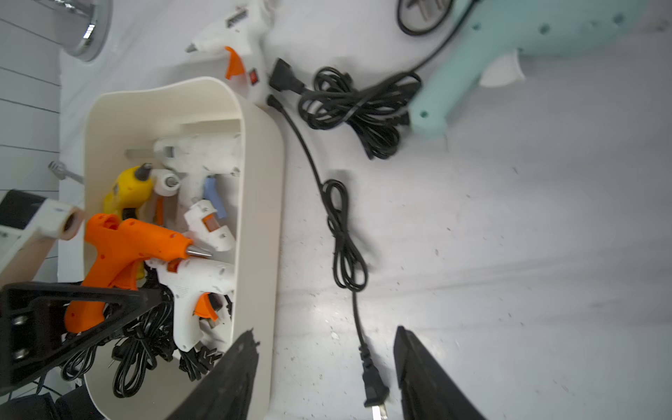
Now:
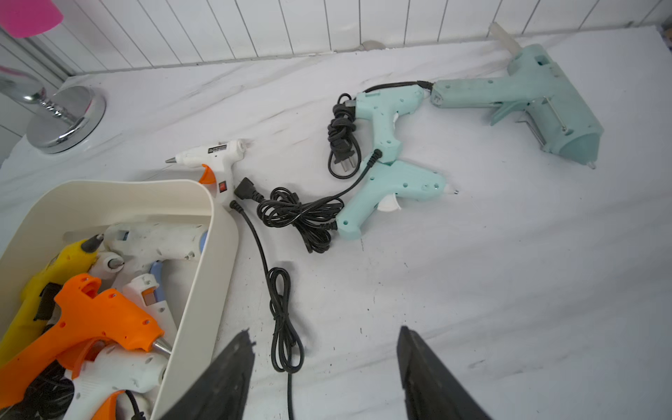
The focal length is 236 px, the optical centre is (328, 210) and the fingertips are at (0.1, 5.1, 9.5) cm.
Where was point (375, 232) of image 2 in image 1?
[471, 118]
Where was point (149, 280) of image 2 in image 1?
[204, 207]
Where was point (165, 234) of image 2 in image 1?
[205, 149]
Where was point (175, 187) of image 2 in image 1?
[199, 89]
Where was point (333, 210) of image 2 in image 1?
[403, 95]
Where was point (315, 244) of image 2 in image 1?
[378, 148]
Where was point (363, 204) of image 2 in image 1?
[455, 79]
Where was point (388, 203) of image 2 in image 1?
[501, 71]
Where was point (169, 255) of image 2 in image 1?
[216, 171]
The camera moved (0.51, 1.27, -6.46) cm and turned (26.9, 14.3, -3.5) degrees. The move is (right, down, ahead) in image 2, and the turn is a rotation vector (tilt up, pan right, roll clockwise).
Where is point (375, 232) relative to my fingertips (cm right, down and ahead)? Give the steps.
Match in image 1: (471, 118)
Lens distortion: small
Corrected for the turn = (471, 118) rotated by (-26.9, -14.3, 3.5) degrees = (395, 243)
Disparity in x = 395 - 375 = 20 px
Pixels from centre = 395 - 328 = 67 px
Depth = (focal length * move right - pixels from centre * move ahead) / disparity = (236 * 0.51 - 67 * (-6.46)) / 20 = (120.36 - (-432.82)) / 20 = 553.18 / 20 = 27.7 cm
Right of the camera ~ 5.6 cm
Down from the camera ~ 2.4 cm
Offset = (right, down, depth) - fingertips = (5.6, 2.4, 27.7) - (0.1, 5.1, 9.5) = (5.5, -2.7, 18.2) cm
Between the fingers? no
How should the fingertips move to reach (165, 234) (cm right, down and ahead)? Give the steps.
Match in image 1: (205, 149)
Lens distortion: small
Corrected for the turn = (205, 149) rotated by (-26.9, -14.3, 3.5) degrees = (121, 251)
Disparity in x = 121 - 165 = -44 px
Pixels from centre = 121 - 328 = -207 px
Depth = (focal length * move right - pixels from centre * move ahead) / disparity = (236 * 0.51 - (-207) * (-6.46)) / (-44) = (120.36 - 1337.22) / (-44) = -1216.86 / (-44) = 27.7 cm
Right of the camera = (x - centre x) * depth / focal length = (165 - 328) * 27.7 / 236 = -19.1 cm
Down from the camera = (y - centre y) * depth / focal length = (234 - 210) * 27.7 / 236 = 2.8 cm
Offset = (right, down, depth) - fingertips = (-19.1, 2.8, 27.7) - (0.1, 5.1, 9.5) = (-19.2, -2.3, 18.2) cm
Between the fingers? no
